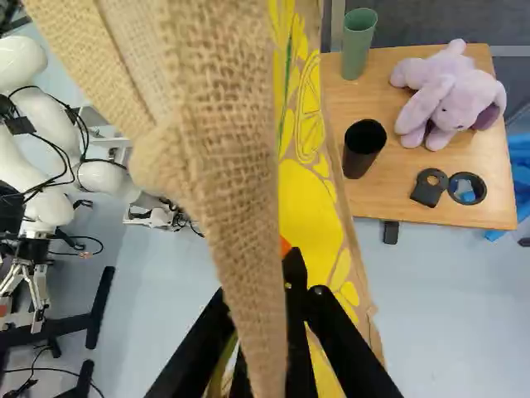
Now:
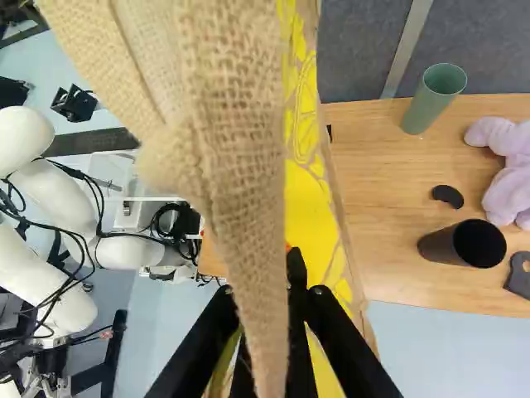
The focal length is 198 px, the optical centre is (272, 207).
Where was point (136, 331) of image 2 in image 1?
[122, 286]
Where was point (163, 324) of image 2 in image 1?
[147, 279]
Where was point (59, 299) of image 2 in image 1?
[41, 190]
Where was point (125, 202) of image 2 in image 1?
[110, 149]
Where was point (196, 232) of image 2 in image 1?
hidden
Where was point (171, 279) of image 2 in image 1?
[148, 217]
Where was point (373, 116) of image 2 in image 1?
[320, 67]
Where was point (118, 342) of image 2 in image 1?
[104, 296]
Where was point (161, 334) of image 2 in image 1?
[144, 288]
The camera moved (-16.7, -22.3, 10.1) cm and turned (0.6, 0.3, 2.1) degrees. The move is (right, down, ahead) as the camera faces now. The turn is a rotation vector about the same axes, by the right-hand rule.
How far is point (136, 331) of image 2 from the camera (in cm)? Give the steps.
Match in image 1: (122, 286)
Lens distortion: small
With the camera's turn undone = (122, 286) rotated by (-0.6, -0.3, -2.1) degrees = (123, 294)
Shift in y = 294 - 331 = -37 px
Pixels from centre = 294 - 207 = 87 px
Depth = (focal length * move down - pixels from centre * move ahead) / shift = (198 * (-22.3) - 87 * 10.1) / (-37) = (-4415.4 - 878.7) / (-37) = -5294.1 / (-37) = 143.1 cm
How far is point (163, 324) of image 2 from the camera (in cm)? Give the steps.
Match in image 1: (147, 279)
Lens distortion: small
With the camera's turn undone = (147, 279) rotated by (-0.6, -0.3, -2.1) degrees = (148, 286)
Shift in y = 286 - 324 = -38 px
Pixels from centre = 286 - 207 = 79 px
Depth = (focal length * move down - pixels from centre * move ahead) / shift = (198 * (-22.3) - 79 * 10.1) / (-38) = (-4415.4 - 797.9) / (-38) = -5213.3 / (-38) = 137.2 cm
